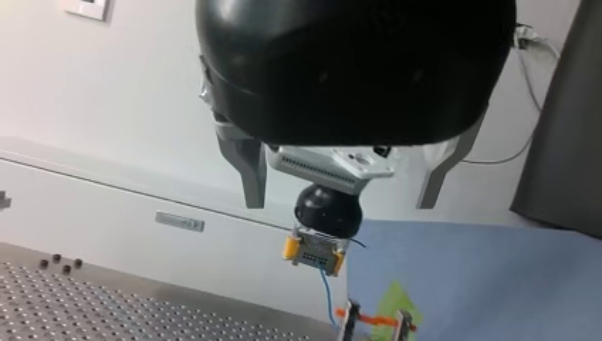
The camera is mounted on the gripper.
**Question:** Pixel x=137, y=58 is how far from the camera (metres)?
**Answer:** It's 1.238 m away.

**Question:** Of pixel x=584, y=132 and pixel x=165, y=162, which one is farther from the camera?
**Answer:** My answer is pixel x=165, y=162.

**Question:** Quick one: depth of pixel x=230, y=287 (metres)?
**Answer:** 1.066 m or so.

**Question:** How distant is pixel x=230, y=287 from pixel x=229, y=215 (metres)?
**Answer:** Estimated: 0.179 m.

**Question:** Please report the distance between the lens and pixel x=229, y=215. (Unit: metres)
**Answer:** Estimated at 1.065 m.

**Question:** how far pixel x=165, y=162 from pixel x=137, y=58
(Unit: metres)
**Answer:** Best guess: 0.305 m.

**Question:** What distance separates pixel x=368, y=283 from the camera (metres)?
**Answer:** Looks like 0.912 m.

**Question:** From where this photo was taken, how far away is pixel x=36, y=186 (metres)?
**Answer:** Somewhere near 1.046 m.

